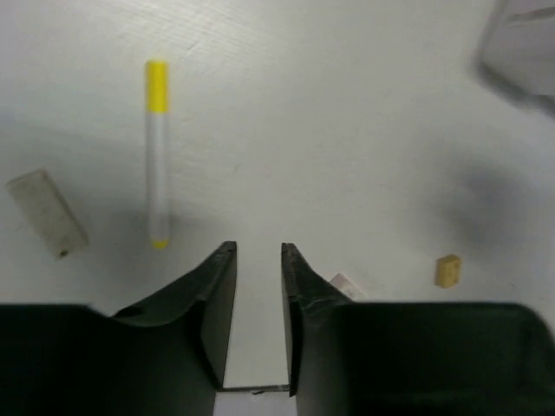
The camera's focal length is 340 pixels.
With respect to the gripper tips, the lateral displacement of the yellow cap is 6 cm to the left.
Relative to the gripper, the grey eraser at (48, 212) is on the left.
The approach depth from the fingertips to the tan eraser at (447, 270) is about 10 cm.
The white eraser at (347, 284) sits 20 cm from the gripper's fingertips.
From the hand's current position, the tan eraser at (447, 270) is to the right.
Looking down the gripper's axis, the fingertips are behind the grey eraser at (48, 212) by 5 cm.
